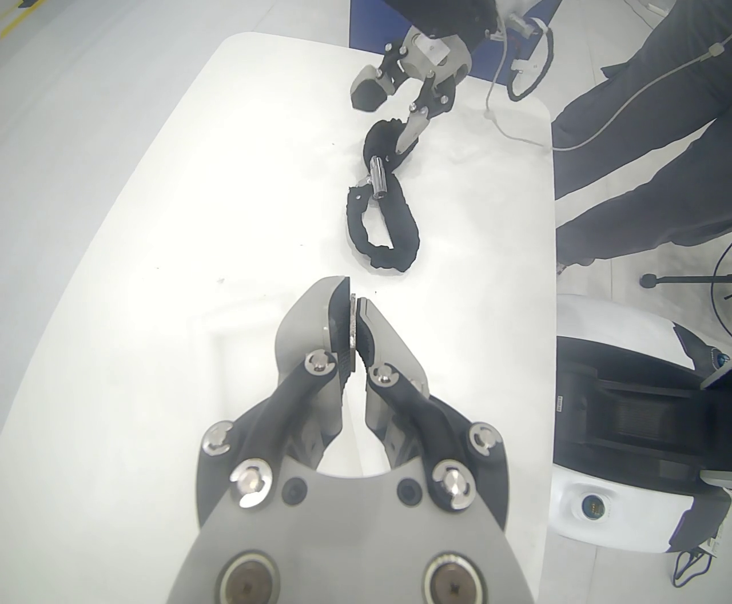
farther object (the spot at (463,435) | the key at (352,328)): the key at (352,328)
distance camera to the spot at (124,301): 12 inches
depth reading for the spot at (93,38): 52 inches
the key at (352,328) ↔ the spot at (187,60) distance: 75 inches
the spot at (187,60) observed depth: 51 inches
